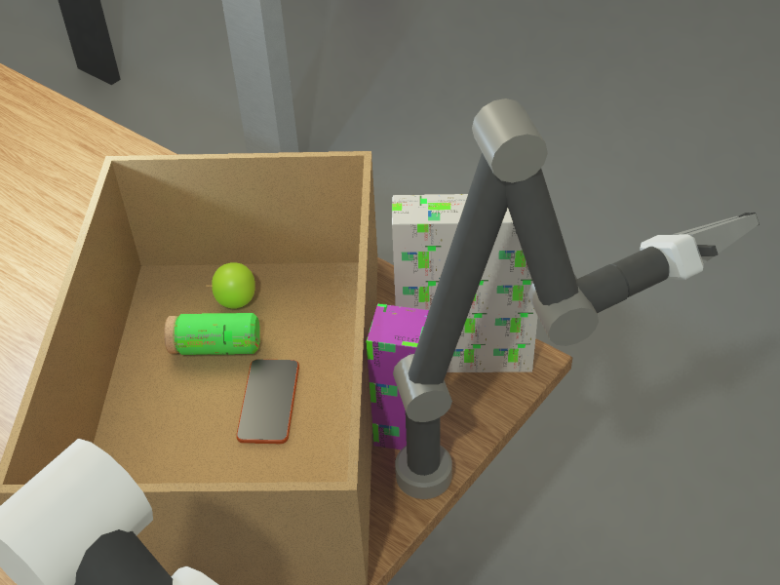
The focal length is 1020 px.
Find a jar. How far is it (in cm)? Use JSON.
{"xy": [213, 333], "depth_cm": 149.6}
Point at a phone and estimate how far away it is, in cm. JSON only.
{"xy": [268, 402], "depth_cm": 145.9}
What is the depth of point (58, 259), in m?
1.706
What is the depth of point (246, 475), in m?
1.381
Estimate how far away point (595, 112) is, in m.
3.007
